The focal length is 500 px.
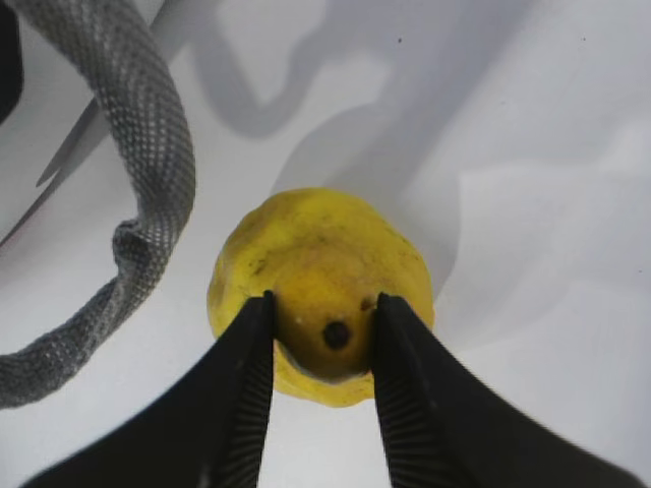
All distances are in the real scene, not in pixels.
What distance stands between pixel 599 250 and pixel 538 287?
0.025m

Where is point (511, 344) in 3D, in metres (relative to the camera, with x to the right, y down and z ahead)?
(0.070, 0.045, 0.192)

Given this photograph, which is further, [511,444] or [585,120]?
[585,120]

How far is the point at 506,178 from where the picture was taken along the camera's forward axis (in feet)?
0.632

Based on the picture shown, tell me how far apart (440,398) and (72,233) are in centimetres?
20.0

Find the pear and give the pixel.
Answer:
(320,255)

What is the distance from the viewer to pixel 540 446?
6.4 centimetres

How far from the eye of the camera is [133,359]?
0.735ft

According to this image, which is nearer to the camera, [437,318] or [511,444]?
[511,444]

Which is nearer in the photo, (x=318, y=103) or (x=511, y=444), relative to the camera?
(x=511, y=444)

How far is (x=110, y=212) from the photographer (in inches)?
8.64

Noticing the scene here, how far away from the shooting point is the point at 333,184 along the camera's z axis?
0.207 meters

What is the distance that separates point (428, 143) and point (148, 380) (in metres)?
0.159

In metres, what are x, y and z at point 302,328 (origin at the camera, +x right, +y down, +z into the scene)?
(-0.006, 0.023, 0.110)

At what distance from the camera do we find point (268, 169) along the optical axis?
0.699 feet

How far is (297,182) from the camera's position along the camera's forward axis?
0.690ft

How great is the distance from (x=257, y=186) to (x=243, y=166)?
0.036 ft

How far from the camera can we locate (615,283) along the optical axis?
0.604ft
